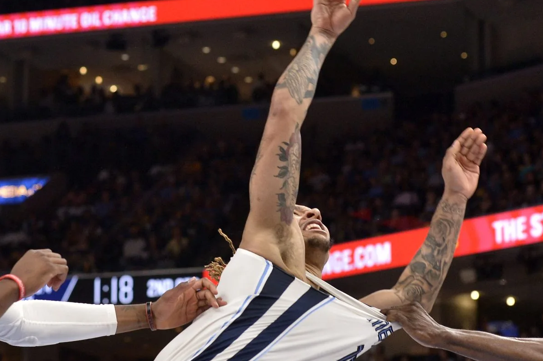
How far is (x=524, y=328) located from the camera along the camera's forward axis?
2299cm

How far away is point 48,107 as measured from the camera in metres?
29.8

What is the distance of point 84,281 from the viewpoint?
2187 centimetres

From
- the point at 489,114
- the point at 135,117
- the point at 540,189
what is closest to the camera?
the point at 540,189

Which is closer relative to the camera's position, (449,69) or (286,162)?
(286,162)

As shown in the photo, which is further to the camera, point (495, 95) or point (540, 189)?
point (495, 95)

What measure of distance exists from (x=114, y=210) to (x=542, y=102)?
37.3ft

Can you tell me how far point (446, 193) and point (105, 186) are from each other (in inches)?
910

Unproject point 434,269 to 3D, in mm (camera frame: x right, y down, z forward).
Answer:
(767, 419, 4597)

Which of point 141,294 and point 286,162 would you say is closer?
point 286,162

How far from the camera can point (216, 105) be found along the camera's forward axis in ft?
93.9

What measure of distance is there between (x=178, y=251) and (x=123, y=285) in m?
1.99

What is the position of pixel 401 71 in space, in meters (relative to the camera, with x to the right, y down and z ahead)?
(4.18, -3.49, 31.30)

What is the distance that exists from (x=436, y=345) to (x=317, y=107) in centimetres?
2438

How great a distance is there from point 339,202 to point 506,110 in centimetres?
489

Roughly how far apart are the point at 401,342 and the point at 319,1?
2054 cm

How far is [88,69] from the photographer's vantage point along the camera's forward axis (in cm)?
3245

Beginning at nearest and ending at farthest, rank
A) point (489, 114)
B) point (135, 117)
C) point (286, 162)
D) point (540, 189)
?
point (286, 162), point (540, 189), point (489, 114), point (135, 117)

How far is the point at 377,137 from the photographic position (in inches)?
1014

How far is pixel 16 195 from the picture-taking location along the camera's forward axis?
28.6 m

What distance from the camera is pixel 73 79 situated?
32618 mm

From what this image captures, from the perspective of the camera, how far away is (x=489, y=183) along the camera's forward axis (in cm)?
2087

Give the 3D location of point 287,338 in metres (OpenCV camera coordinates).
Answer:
(0.06, 0.62, 3.81)
